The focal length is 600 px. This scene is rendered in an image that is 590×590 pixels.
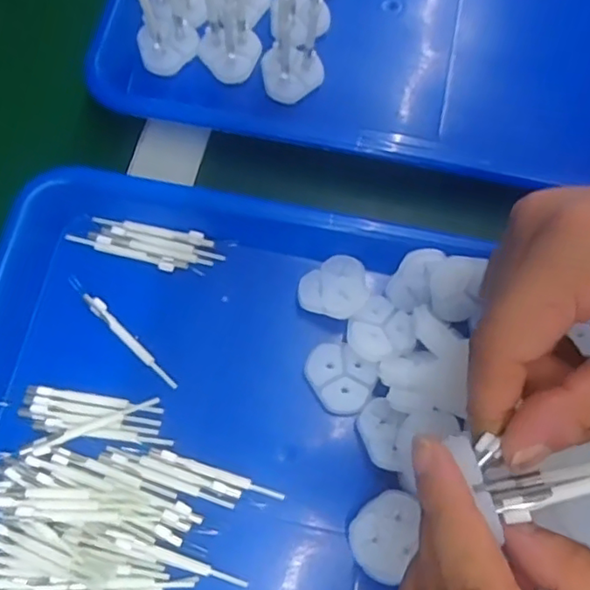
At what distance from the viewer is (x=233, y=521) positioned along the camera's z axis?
0.946ft

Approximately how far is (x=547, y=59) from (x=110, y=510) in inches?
14.56

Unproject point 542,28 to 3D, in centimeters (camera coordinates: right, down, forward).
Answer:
(16.2, -17.4, 40.2)

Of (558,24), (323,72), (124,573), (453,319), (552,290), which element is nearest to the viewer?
(552,290)

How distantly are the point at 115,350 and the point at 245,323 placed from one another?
0.228ft

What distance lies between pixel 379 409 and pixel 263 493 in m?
0.071

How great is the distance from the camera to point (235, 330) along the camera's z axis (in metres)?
0.322

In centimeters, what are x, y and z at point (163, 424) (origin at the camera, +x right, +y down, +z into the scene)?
(-6.6, 6.5, 30.0)

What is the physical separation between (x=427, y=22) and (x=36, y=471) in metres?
0.348

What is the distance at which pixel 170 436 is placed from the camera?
29.7cm

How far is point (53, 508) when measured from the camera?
27.4cm

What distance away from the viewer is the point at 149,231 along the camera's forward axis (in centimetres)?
33.1

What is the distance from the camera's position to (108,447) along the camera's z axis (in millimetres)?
294

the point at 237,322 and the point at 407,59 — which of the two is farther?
the point at 407,59

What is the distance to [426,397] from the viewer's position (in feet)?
0.923

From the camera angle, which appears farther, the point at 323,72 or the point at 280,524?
the point at 323,72

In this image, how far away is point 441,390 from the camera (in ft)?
0.920

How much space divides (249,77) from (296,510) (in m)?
0.251

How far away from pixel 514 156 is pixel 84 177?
253 mm

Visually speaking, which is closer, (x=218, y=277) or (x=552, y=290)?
(x=552, y=290)

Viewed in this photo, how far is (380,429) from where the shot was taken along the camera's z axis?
29.4cm

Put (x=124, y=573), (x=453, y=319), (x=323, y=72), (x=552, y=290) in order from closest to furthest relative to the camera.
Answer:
(x=552, y=290)
(x=124, y=573)
(x=453, y=319)
(x=323, y=72)

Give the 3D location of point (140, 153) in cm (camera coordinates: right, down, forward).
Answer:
(-9.5, -8.6, 36.4)
